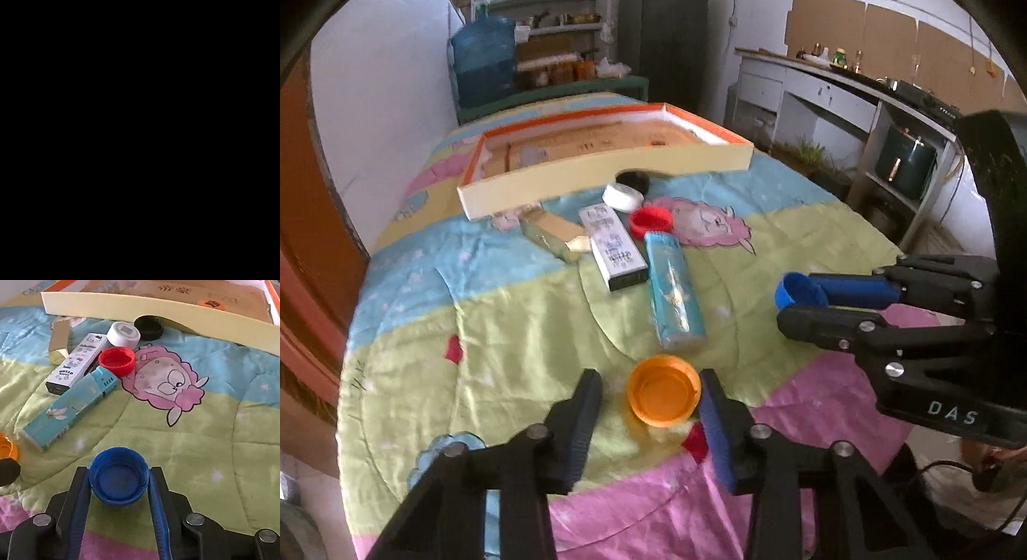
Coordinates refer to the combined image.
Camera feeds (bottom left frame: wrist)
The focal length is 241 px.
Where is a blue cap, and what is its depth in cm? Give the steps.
Position in the image: (120, 476)
Endpoints: (119, 447), (119, 505)
Apparent size = 505 - 447 = 58 px
Actual size: about 2.9 cm
Distance from the camera = focal length * actual size / apparent size = 241 * 2.9 / 58 = 12.0 cm
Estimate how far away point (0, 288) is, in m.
0.333
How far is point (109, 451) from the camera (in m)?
0.119
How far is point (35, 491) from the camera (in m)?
0.135
